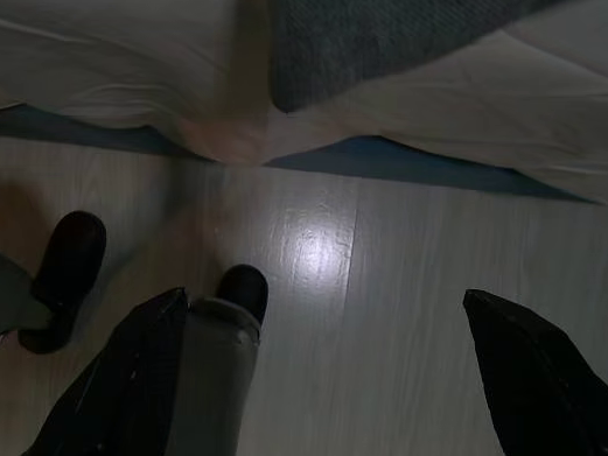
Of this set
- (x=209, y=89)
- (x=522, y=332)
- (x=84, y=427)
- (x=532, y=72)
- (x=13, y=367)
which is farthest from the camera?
(x=13, y=367)

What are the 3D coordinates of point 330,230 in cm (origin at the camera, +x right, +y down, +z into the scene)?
(3.3, 0.3, 60.2)

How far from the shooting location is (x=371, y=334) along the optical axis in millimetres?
607

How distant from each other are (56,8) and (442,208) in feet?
1.70

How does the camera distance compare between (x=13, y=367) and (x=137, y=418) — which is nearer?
(x=137, y=418)

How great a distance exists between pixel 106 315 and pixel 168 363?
53.2 cm

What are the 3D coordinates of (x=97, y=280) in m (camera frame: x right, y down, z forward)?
(-0.257, 0.065, 0.572)

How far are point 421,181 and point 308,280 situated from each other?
0.18 m

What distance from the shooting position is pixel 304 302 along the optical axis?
598 mm

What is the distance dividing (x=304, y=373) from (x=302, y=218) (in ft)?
0.65

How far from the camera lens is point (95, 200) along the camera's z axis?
0.57 m

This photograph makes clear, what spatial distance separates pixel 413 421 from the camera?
0.61 metres

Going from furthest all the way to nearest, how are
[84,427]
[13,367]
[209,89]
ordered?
[13,367] → [209,89] → [84,427]

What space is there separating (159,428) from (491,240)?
608 millimetres

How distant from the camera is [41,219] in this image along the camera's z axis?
56.3cm

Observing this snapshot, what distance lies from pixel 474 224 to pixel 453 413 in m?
0.25

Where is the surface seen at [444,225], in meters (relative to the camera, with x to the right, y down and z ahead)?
(0.182, -0.003, 0.620)

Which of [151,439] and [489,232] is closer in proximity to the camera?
[151,439]

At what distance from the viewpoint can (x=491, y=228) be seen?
2.061ft

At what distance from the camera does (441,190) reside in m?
0.62

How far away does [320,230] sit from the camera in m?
0.60

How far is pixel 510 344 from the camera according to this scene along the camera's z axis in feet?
0.30
